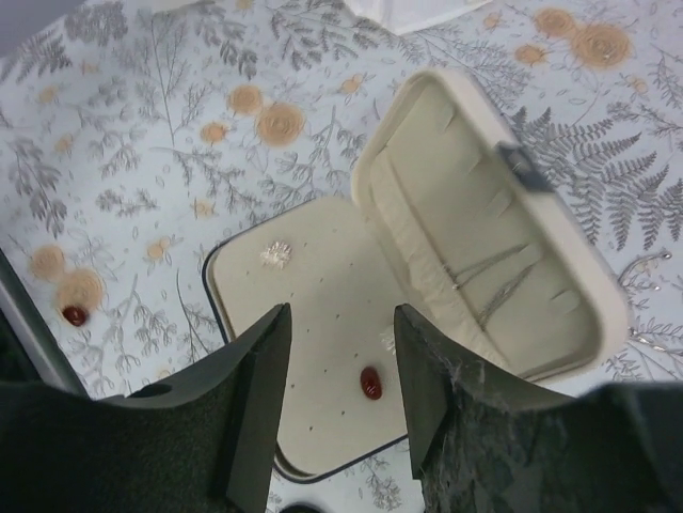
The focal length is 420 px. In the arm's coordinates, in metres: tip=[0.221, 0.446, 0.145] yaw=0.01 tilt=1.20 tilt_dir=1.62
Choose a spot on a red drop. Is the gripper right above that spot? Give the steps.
Red drop: pixel (370, 384)
Going straight down, the gripper lands at: (362, 348)
Gap right in the picture ≈ 0.005 m
Gap up in the picture ≈ -0.020 m
Picture right, in the arm's axes = (cos(yaw), sin(yaw)) = (cos(0.01), sin(0.01)) = (1.000, 0.010)
Picture up, in the arm's axes = (-sin(yaw), cos(yaw)) = (-0.010, 1.000)
Move = gap right × picture right + gap up × picture up = 0.005 × (1.000, 0.010) + (-0.020) × (-0.010, 1.000) = (0.005, -0.020) m
Target = tip + move = (0.221, 0.446) + (0.005, -0.020) = (0.226, 0.426) m
Distance to move = √(0.005² + (-0.020)²) = 0.021 m
Lined up (within 0.02 m)? 0.021 ≥ 0.02, so no
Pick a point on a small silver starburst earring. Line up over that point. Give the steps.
Small silver starburst earring: pixel (275, 257)
Going straight down, the gripper lands at: (362, 348)
Gap right in the picture ≈ -0.054 m
Gap up in the picture ≈ 0.058 m
Picture right, in the arm's axes = (cos(yaw), sin(yaw)) = (cos(0.01), sin(0.01)) = (1.000, 0.010)
Picture up, in the arm's axes = (-sin(yaw), cos(yaw)) = (-0.010, 1.000)
Move = gap right × picture right + gap up × picture up = -0.054 × (1.000, 0.010) + 0.058 × (-0.010, 1.000) = (-0.055, 0.057) m
Target = tip + move = (0.221, 0.446) + (-0.055, 0.057) = (0.166, 0.503) m
Distance to move = √((-0.055)² + 0.057²) = 0.079 m
Lined up already (within 0.02 m)? 0.079 ≥ 0.02, so no
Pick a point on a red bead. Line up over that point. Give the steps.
Red bead: pixel (75, 314)
Going straight down, the gripper lands at: (362, 348)
Gap right in the picture ≈ -0.210 m
Gap up in the picture ≈ 0.029 m
Picture right, in the arm's axes = (cos(yaw), sin(yaw)) = (cos(0.01), sin(0.01)) = (1.000, 0.010)
Picture up, in the arm's axes = (-sin(yaw), cos(yaw)) = (-0.010, 1.000)
Move = gap right × picture right + gap up × picture up = -0.210 × (1.000, 0.010) + 0.029 × (-0.010, 1.000) = (-0.210, 0.027) m
Target = tip + move = (0.221, 0.446) + (-0.210, 0.027) = (0.011, 0.473) m
Distance to move = √((-0.210)² + 0.027²) = 0.212 m
Lined up already (within 0.02 m)? 0.212 ≥ 0.02, so no
